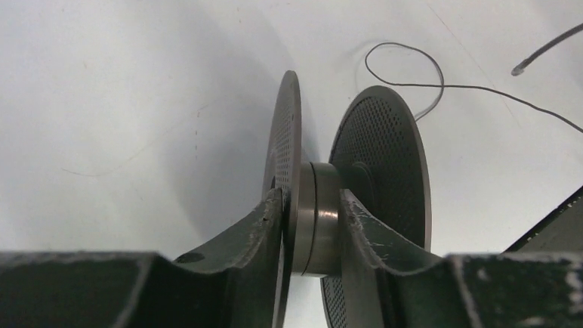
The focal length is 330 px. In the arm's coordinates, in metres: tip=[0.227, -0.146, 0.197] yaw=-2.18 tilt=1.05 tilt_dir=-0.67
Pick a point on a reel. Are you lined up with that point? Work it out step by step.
Reel: pixel (384, 161)
Spot straight below the gripper: (307, 197)
Offset right in the image ≈ 0.046 m
Offset up in the image ≈ 0.021 m
Image right, in the arm's axes = (cos(yaw), sin(yaw)) = (cos(-2.18), sin(-2.18)) = (-0.572, -0.820)
Image up, in the arm's axes = (-sin(yaw), cos(yaw)) = (0.820, -0.572)
Move = offset right × image right + offset up × image up = 0.046 × (-0.572, -0.820) + 0.021 × (0.820, -0.572) = (-0.009, -0.050) m
Target = tip + move = (0.227, -0.146) + (-0.009, -0.050) = (0.218, -0.196) m
Length of the move = √((-0.009)² + (-0.050)²) = 0.051 m
Lined up (within 0.02 m)? 0.051 ≥ 0.02, so no
